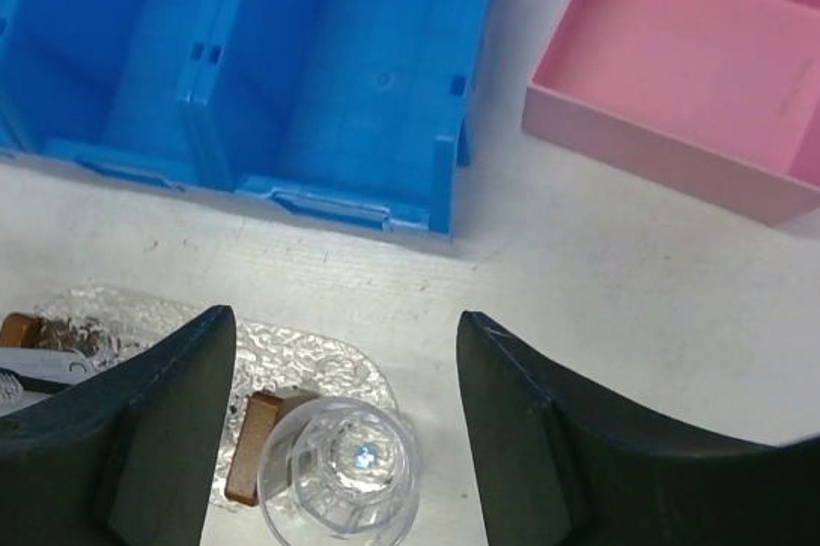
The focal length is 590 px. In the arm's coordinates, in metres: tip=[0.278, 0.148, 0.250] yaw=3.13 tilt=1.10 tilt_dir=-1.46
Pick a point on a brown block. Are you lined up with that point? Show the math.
Brown block: pixel (270, 408)
Going straight down, the gripper lands at: (434, 358)
Gap right in the picture ≈ -0.081 m
Gap up in the picture ≈ -0.029 m
Picture right, in the arm's axes = (cos(yaw), sin(yaw)) = (cos(3.13), sin(3.13)) = (-1.000, 0.012)
Picture up, in the arm's axes = (-sin(yaw), cos(yaw)) = (-0.012, -1.000)
Move = gap right × picture right + gap up × picture up = -0.081 × (-1.000, 0.012) + (-0.029) × (-0.012, -1.000) = (0.081, 0.028) m
Target = tip + move = (0.278, 0.148) + (0.081, 0.028) = (0.359, 0.176) m
Length of the move = √(0.081² + 0.028²) = 0.086 m
Lined up (within 0.02 m)? 0.086 ≥ 0.02, so no
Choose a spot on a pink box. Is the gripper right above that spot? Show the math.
Pink box: pixel (686, 71)
Going straight down, the gripper lands at: (434, 358)
Gap right in the picture ≈ 0.170 m
Gap up in the picture ≈ 0.185 m
Picture right, in the arm's axes = (cos(yaw), sin(yaw)) = (cos(3.13), sin(3.13)) = (-1.000, 0.012)
Picture up, in the arm's axes = (-sin(yaw), cos(yaw)) = (-0.012, -1.000)
Move = gap right × picture right + gap up × picture up = 0.170 × (-1.000, 0.012) + 0.185 × (-0.012, -1.000) = (-0.172, -0.183) m
Target = tip + move = (0.278, 0.148) + (-0.172, -0.183) = (0.106, -0.035) m
Length of the move = √((-0.172)² + (-0.183)²) = 0.251 m
Lined up (within 0.02 m)? 0.251 ≥ 0.02, so no
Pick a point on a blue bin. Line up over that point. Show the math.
Blue bin: pixel (325, 104)
Going straight down, the gripper lands at: (434, 358)
Gap right in the picture ≈ -0.074 m
Gap up in the picture ≈ 0.183 m
Picture right, in the arm's axes = (cos(yaw), sin(yaw)) = (cos(3.13), sin(3.13)) = (-1.000, 0.012)
Picture up, in the arm's axes = (-sin(yaw), cos(yaw)) = (-0.012, -1.000)
Move = gap right × picture right + gap up × picture up = -0.074 × (-1.000, 0.012) + 0.183 × (-0.012, -1.000) = (0.072, -0.184) m
Target = tip + move = (0.278, 0.148) + (0.072, -0.184) = (0.350, -0.036) m
Length of the move = √(0.072² + (-0.184)²) = 0.198 m
Lined up before moving (within 0.02 m)? 0.198 ≥ 0.02, so no
